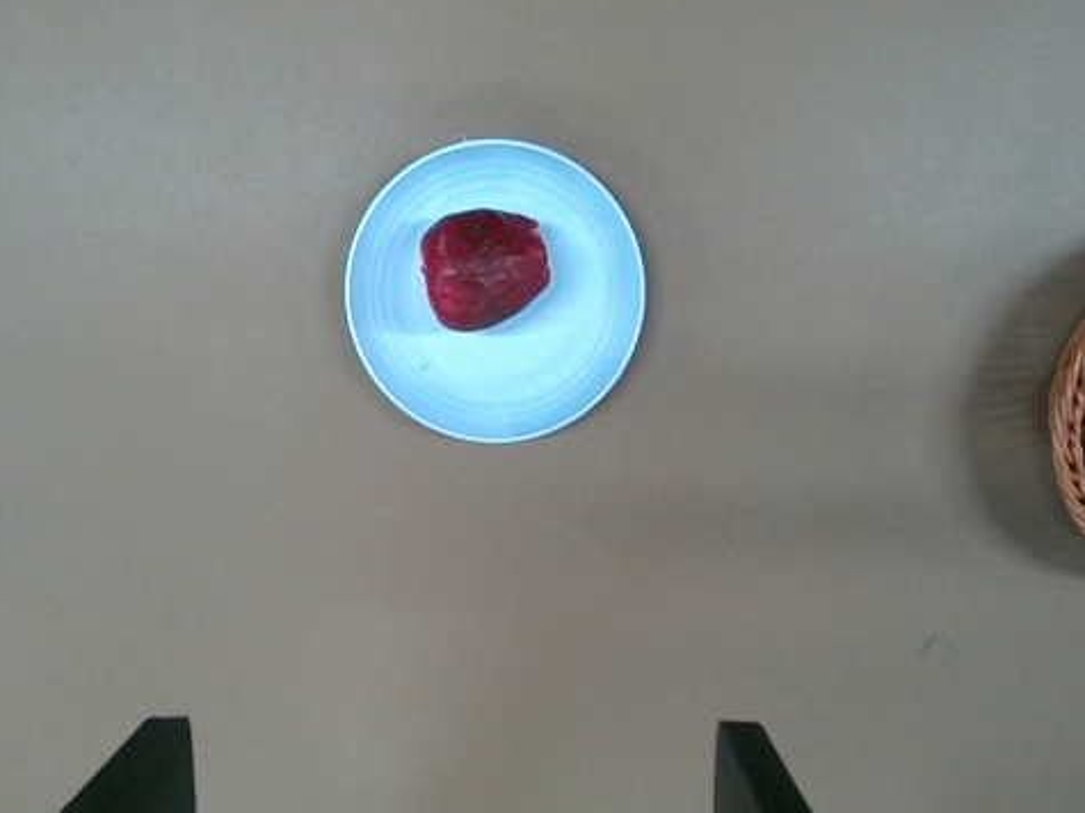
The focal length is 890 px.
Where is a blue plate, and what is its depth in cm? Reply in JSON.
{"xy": [510, 382], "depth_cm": 61.7}
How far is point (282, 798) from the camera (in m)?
0.694
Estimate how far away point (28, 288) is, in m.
0.616
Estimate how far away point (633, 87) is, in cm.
58.3
